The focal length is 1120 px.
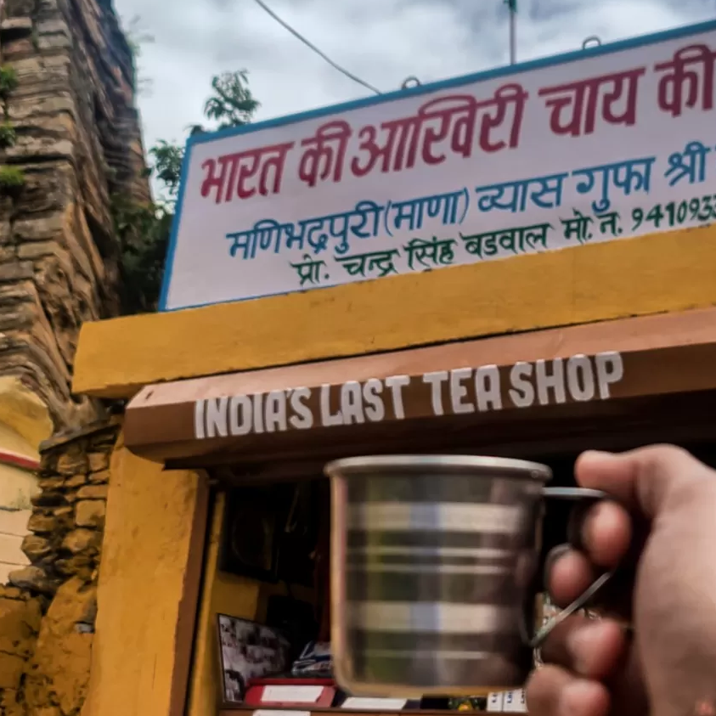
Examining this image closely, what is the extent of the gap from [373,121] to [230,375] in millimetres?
1309

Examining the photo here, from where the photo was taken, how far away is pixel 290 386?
14.3 ft

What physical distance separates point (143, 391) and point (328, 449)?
0.95 metres

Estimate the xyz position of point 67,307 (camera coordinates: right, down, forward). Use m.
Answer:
(-3.23, -0.56, 12.83)

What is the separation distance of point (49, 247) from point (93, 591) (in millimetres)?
8140

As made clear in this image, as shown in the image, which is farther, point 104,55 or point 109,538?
point 104,55

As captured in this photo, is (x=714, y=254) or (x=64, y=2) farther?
(x=64, y=2)

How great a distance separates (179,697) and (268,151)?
2.52 meters

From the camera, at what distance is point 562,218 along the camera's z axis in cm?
438

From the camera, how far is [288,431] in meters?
4.26

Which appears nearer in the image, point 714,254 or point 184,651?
point 714,254

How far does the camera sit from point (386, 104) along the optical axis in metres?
5.05

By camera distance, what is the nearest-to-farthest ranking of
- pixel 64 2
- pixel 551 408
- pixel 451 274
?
pixel 551 408
pixel 451 274
pixel 64 2

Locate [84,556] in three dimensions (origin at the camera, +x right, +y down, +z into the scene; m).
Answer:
(-1.30, 0.95, 5.37)

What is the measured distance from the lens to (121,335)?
5296mm

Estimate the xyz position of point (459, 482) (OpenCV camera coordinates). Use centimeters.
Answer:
(9, 11, 101)

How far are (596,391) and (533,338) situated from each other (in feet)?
1.46

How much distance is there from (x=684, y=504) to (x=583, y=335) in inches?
119

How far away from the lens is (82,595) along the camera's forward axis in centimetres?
526

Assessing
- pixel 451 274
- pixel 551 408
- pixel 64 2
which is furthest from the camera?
pixel 64 2

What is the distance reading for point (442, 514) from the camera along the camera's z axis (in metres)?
1.00

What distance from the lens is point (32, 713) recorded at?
5.24 metres

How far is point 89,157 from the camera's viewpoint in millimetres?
13915
